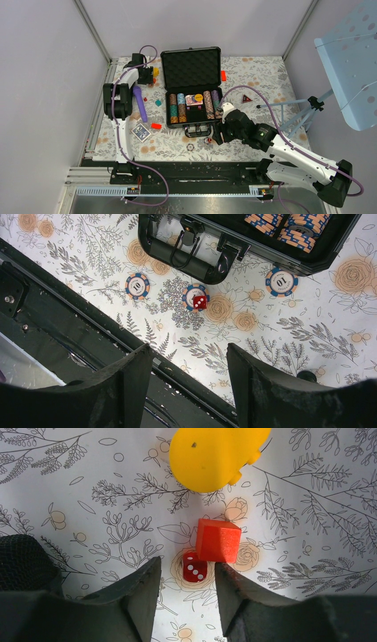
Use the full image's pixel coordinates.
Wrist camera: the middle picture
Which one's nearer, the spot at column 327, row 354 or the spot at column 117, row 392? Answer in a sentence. In this photo, of the spot at column 327, row 354 and the spot at column 117, row 392, the one closer to the camera is the spot at column 117, row 392.
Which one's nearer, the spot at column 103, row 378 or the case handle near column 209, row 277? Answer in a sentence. In this photo, of the spot at column 103, row 378 and the case handle near column 209, row 277, the one closer to the camera is the spot at column 103, row 378.
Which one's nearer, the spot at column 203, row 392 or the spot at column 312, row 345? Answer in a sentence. In this photo, of the spot at column 203, row 392 and the spot at column 312, row 345, the one closer to the camera is the spot at column 312, row 345.
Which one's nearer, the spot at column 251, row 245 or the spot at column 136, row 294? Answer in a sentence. In this photo, of the spot at column 251, row 245 and the spot at column 136, row 294, the one closer to the camera is the spot at column 251, row 245.
